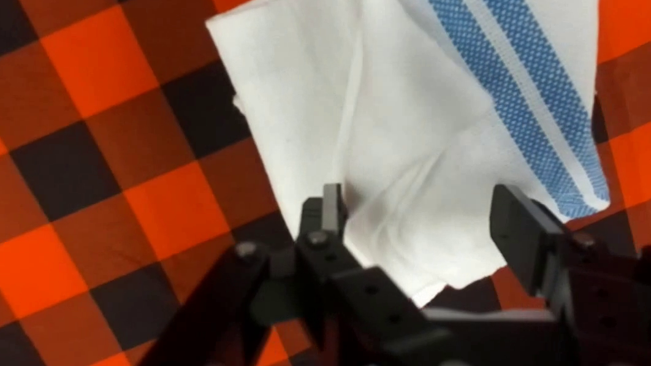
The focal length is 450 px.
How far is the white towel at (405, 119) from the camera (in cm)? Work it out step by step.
Real span ≈ 13.6 cm
Endpoints: (268, 175), (596, 43)
Span in pixels = √((596 − 268)² + (175 − 43)²) = 354 px
Depth = focal length × real span / span in pixels = 450 × 13.6 / 354 = 17.3 cm
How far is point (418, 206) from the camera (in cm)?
17.6
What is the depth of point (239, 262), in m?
0.112
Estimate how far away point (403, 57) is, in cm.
16.2
